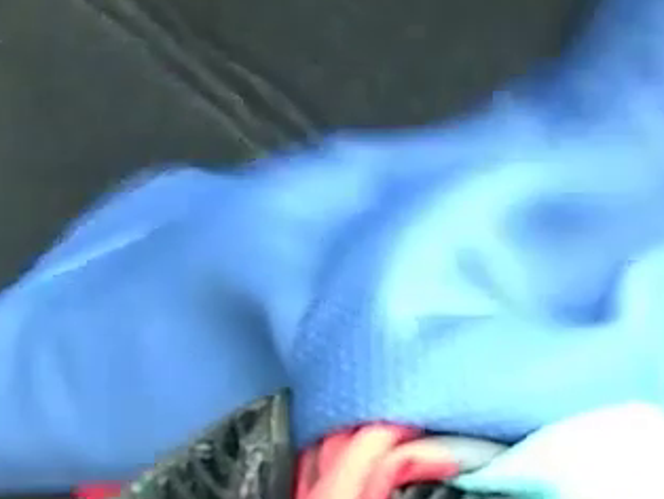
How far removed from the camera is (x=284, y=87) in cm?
28.7

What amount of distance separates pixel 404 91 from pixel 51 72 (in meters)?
0.111

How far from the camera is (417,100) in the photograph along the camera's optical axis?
0.904 ft

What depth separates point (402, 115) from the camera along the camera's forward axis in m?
0.275

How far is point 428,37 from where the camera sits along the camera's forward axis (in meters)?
0.281

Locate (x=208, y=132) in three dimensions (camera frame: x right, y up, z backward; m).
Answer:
(-0.036, 0.035, -0.289)

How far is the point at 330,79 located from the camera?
28.4 centimetres

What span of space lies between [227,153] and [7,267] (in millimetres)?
73

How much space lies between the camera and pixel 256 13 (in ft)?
0.972

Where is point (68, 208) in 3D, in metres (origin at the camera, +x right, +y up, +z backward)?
(-0.077, 0.012, -0.291)

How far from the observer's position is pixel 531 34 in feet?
0.898

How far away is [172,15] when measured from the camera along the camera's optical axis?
303mm

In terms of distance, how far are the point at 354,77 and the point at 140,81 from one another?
0.066 meters

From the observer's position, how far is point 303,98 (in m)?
0.285

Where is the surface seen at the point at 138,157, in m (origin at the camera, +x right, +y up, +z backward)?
(-0.057, 0.027, -0.291)
